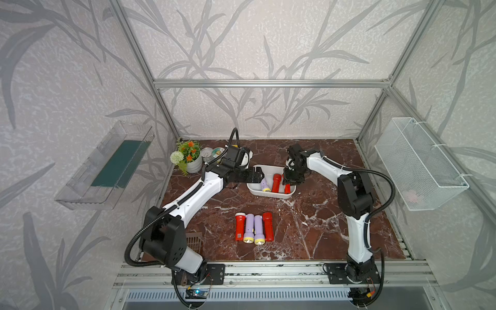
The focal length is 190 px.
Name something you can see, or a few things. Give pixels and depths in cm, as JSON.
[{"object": "potted orange flower plant", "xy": [188, 157], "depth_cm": 96.9}]
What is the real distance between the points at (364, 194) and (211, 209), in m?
0.68
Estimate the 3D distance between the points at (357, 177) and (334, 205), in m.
0.40
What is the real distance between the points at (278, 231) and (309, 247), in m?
0.15
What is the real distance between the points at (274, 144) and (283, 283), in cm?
73.9
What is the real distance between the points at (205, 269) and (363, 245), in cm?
55.1
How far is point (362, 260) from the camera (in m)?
0.64
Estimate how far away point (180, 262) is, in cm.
53.1
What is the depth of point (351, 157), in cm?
114.2
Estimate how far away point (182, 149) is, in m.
0.96
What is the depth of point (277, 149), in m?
1.18
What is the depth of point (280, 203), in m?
0.96
